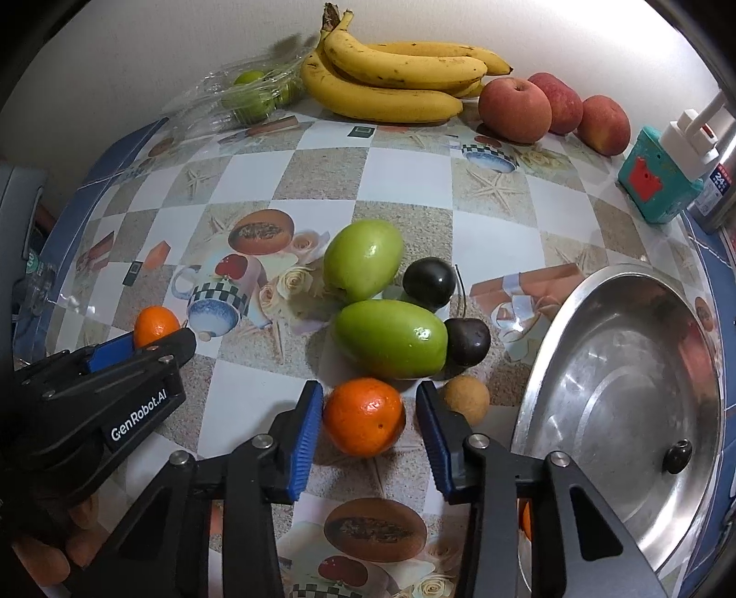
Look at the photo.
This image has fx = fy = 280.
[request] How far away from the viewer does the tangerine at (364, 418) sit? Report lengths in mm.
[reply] 111 millimetres
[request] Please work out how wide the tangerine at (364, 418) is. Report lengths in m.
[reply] 0.036 metres
